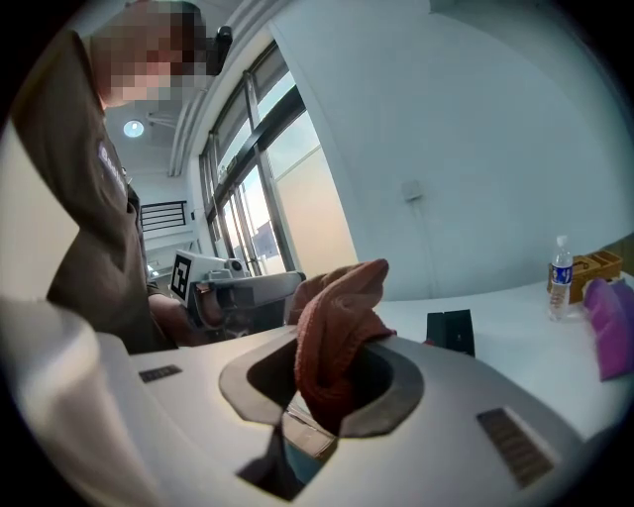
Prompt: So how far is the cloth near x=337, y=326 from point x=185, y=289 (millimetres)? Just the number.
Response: 205

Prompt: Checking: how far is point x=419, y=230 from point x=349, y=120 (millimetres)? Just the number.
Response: 714

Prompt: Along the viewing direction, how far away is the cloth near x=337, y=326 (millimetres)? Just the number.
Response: 81

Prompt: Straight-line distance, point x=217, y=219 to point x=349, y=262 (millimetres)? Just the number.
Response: 2681

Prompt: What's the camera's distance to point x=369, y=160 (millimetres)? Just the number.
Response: 675

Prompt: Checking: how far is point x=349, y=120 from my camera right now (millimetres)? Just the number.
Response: 674

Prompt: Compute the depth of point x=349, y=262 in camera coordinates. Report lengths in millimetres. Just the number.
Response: 1192

